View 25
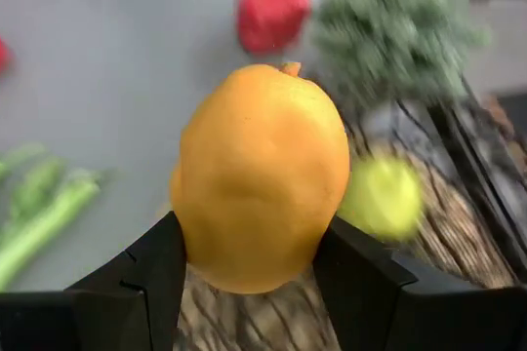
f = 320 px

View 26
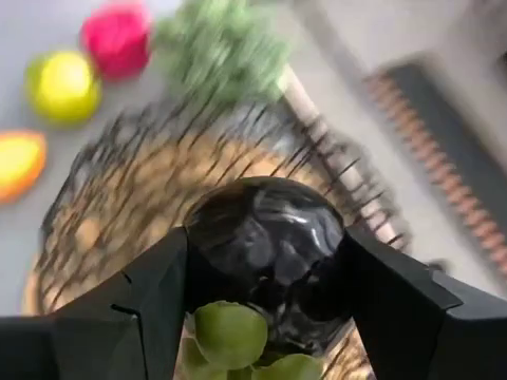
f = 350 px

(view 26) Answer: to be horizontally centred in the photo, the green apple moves right.
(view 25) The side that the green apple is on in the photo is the right.
